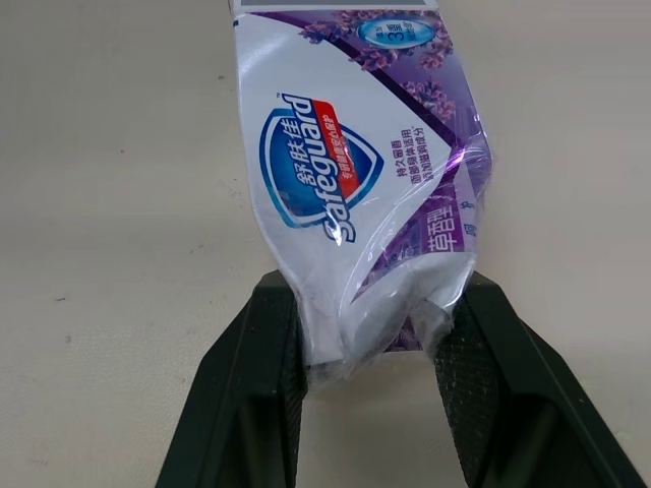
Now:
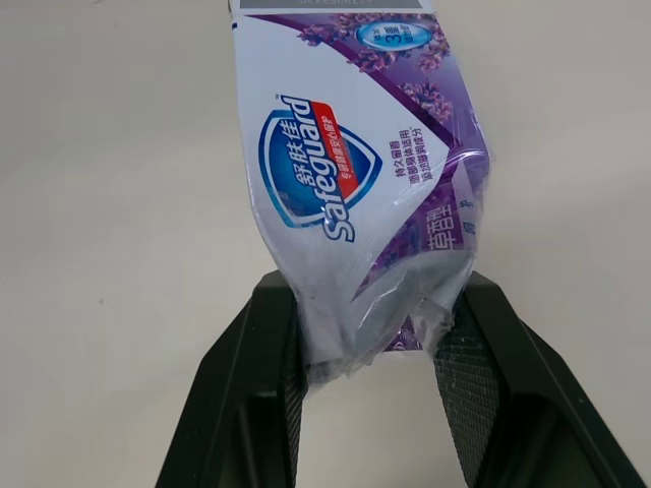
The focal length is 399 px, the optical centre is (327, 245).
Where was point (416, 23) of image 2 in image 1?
moved
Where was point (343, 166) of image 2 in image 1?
moved
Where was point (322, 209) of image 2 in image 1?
moved
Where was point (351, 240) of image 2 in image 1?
moved
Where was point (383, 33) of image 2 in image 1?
moved
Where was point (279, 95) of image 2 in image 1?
moved
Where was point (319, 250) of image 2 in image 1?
moved
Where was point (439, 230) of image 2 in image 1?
moved
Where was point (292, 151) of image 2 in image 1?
moved
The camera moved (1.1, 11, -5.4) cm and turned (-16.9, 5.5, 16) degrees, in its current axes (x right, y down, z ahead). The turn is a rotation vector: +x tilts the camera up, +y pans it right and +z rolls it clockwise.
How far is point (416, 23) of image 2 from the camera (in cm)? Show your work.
In image 1: it moved, so can't triangulate
Depth by eye ~ 10.5 cm
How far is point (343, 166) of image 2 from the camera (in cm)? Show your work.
In image 1: it moved, so can't triangulate
Depth by eye ~ 8.3 cm
